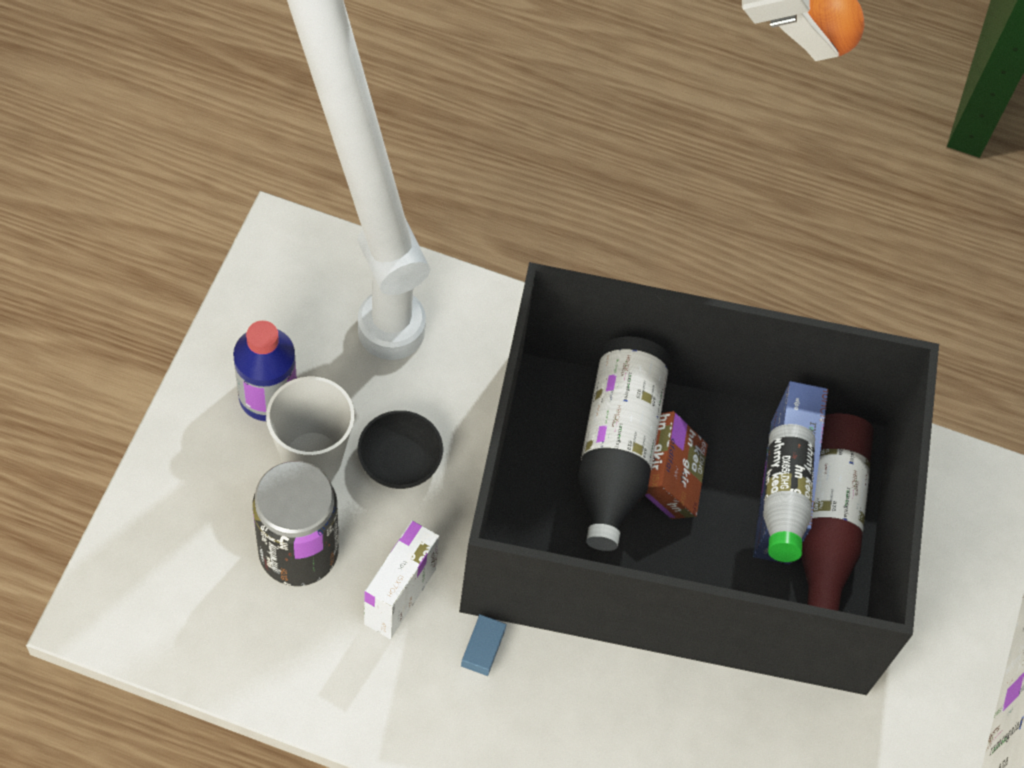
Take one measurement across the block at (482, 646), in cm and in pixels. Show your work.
Actual span ≈ 5.3 cm
Edges: (474, 670), (493, 619)
Span in the image = √((493 - 474)² + (670 - 619)²) = 54 px
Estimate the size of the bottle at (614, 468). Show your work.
Actual span ≈ 21.6 cm
Edges: (600, 549), (639, 338)
Span in the image = √((639 - 600)² + (549 - 338)²) = 215 px
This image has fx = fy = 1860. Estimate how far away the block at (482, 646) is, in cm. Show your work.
Depth = focal length × actual span / span in the image = 1860 × 5.3 / 54 = 182.6 cm
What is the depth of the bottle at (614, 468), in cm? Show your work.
Depth = focal length × actual span / span in the image = 1860 × 21.6 / 215 = 186.9 cm
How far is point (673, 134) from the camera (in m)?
2.94
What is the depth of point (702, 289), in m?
2.81
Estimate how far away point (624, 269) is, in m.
2.82
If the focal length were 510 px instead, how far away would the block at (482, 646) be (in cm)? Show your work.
Depth = focal length × actual span / span in the image = 510 × 5.3 / 54 = 50.1 cm
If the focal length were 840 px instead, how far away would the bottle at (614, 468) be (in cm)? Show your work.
Depth = focal length × actual span / span in the image = 840 × 21.6 / 215 = 84.4 cm
